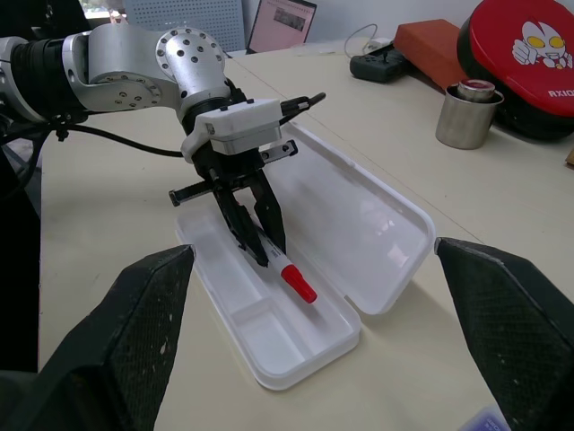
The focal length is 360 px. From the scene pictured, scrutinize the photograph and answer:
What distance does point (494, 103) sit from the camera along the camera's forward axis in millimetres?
455

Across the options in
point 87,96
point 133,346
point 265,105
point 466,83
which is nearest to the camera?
point 133,346

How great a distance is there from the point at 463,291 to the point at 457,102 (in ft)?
1.478

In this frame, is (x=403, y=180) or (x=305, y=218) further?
(x=403, y=180)

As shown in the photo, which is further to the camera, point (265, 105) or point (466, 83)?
point (466, 83)

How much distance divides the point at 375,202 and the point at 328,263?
0.068m

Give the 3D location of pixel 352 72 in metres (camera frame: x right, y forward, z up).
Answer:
(0.140, 0.702, 0.284)

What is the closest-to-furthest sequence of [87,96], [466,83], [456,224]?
1. [87,96]
2. [456,224]
3. [466,83]

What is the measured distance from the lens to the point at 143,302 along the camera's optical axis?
69mm

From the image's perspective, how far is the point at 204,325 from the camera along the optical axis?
27.0 cm

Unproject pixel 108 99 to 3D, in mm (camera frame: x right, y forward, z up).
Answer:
(-138, 280, 92)

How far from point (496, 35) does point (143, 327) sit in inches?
24.46

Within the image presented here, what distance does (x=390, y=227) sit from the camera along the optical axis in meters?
0.252

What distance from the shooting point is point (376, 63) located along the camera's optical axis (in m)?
0.674

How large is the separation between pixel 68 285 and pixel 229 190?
0.537 ft

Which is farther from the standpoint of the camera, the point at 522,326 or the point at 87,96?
the point at 87,96

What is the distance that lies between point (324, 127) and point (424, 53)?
0.882ft

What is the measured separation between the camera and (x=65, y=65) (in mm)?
265

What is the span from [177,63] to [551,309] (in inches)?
11.10

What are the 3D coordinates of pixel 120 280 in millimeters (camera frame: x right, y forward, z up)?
(-34, 74, -14)

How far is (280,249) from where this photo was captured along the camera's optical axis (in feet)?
0.952

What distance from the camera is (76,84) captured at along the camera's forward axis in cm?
26.7

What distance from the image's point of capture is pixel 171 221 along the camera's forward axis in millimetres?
360
